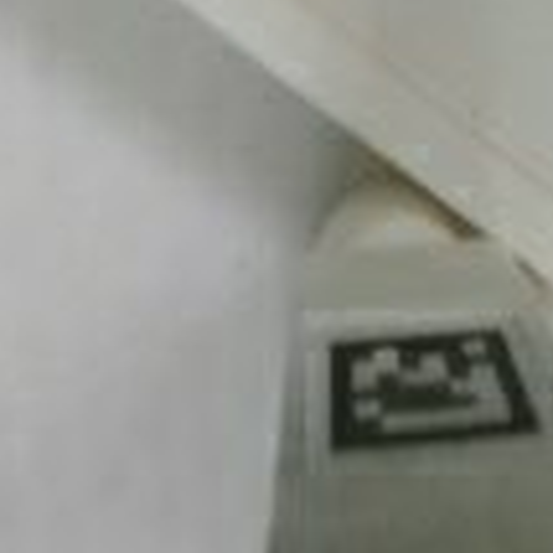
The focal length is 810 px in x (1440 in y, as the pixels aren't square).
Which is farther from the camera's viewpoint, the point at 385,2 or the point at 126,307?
the point at 126,307

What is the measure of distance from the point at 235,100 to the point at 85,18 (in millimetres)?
25

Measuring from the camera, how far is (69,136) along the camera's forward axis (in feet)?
0.478

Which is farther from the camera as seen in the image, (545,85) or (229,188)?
(229,188)

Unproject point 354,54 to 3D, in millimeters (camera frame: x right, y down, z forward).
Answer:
(11, -18, 117)

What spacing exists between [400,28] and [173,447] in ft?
0.204

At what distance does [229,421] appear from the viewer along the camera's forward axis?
0.492 feet

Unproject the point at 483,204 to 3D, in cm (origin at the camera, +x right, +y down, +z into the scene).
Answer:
(3.0, -0.6, 11.8)

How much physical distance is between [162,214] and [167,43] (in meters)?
0.016

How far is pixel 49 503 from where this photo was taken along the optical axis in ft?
0.503

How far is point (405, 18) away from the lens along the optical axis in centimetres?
11.7

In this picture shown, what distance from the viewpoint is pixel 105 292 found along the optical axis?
0.487 feet

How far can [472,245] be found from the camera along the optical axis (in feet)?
0.383

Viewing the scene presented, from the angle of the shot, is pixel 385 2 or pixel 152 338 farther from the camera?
pixel 152 338

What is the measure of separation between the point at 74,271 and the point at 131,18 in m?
0.027

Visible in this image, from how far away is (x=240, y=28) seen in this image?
4.65 inches

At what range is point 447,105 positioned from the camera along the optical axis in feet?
0.385

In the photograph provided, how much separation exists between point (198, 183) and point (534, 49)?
0.059 m

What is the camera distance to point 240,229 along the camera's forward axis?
146 millimetres

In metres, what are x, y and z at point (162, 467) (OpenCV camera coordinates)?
(-0.020, 0.020, 0.152)

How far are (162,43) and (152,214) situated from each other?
0.054ft
